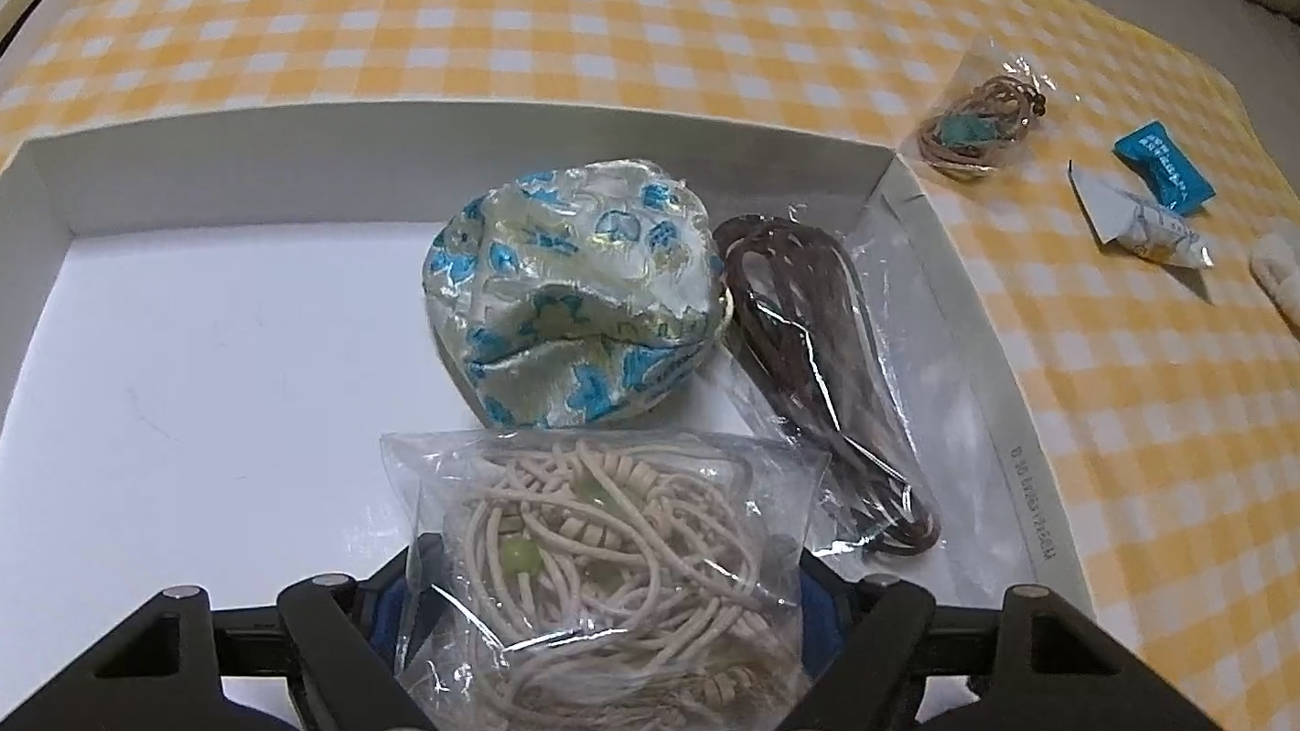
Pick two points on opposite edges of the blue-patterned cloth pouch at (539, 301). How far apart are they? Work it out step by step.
Actual size ~ 7.6 cm
Endpoints: (428, 319), (720, 273)
Apparent size = sqrt((720 - 428)**2 + (319 - 273)**2) = 296 px
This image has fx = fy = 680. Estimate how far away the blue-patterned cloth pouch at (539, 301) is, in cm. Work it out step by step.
Depth = focal length * actual size / apparent size = 680 * 7.6 / 296 = 17.5 cm
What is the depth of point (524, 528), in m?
0.13
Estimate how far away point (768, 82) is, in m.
0.31
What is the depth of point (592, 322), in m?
0.16
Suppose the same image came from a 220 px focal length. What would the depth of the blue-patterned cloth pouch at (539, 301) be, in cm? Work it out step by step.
Depth = focal length * actual size / apparent size = 220 * 7.6 / 296 = 5.6 cm
